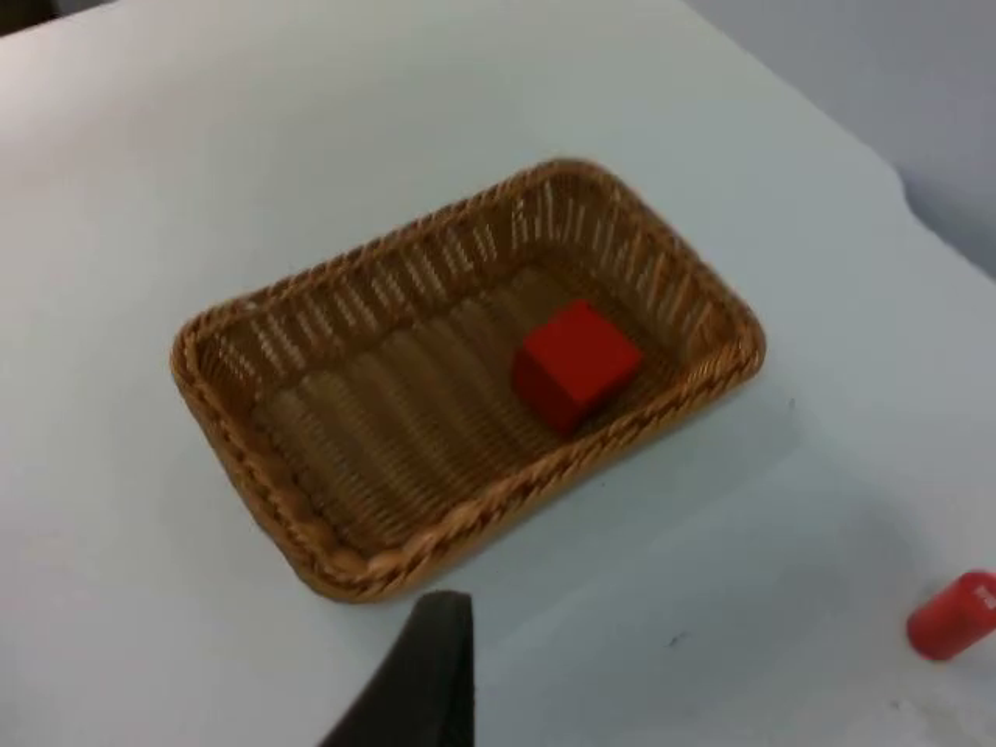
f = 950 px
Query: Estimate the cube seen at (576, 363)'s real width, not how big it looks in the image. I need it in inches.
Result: about 2.6 inches
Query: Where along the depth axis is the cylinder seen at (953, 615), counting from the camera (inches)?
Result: about 18.4 inches
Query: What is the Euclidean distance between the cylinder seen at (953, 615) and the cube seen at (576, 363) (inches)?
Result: about 8.8 inches
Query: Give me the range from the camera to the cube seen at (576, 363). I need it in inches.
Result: about 20.2 inches
